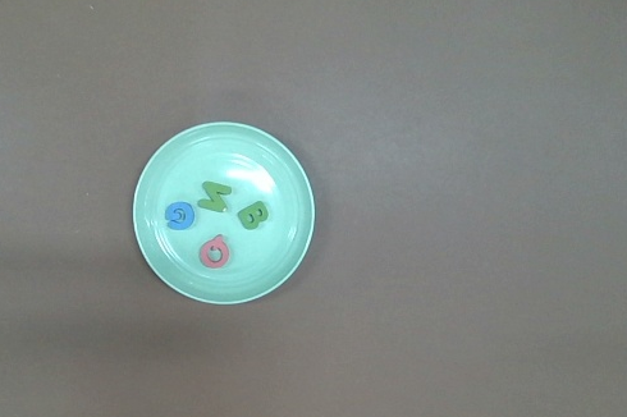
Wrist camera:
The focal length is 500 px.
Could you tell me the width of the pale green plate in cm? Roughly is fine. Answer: Around 20 cm
